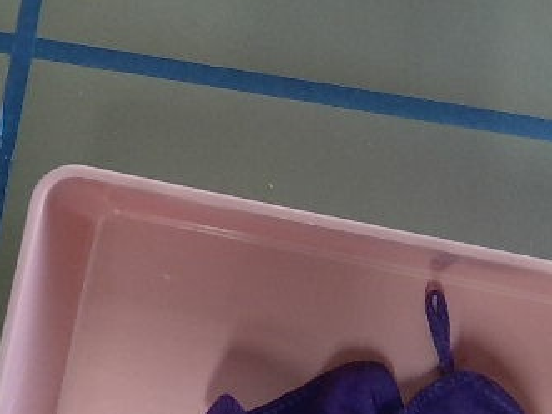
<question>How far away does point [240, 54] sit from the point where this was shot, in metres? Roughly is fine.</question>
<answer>I'd say 0.37 metres.</answer>
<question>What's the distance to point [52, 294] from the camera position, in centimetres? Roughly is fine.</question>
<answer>Approximately 29 centimetres.</answer>
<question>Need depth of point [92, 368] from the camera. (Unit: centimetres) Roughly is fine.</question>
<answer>35 centimetres or so.</answer>
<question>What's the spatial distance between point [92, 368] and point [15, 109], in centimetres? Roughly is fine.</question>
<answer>13 centimetres or so.</answer>
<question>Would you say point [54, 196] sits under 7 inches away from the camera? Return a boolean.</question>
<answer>false</answer>
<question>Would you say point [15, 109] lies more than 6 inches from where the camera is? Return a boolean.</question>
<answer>true</answer>
